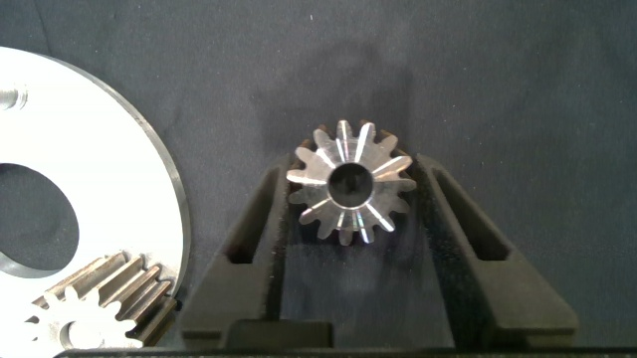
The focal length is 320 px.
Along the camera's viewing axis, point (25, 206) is 14 centimetres out.
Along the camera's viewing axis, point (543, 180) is 13 centimetres out.
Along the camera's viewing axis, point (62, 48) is 12 centimetres out.
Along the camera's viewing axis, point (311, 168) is 11 centimetres out.
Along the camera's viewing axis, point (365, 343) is 14 centimetres out.
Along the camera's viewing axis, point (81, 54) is 12 centimetres out.
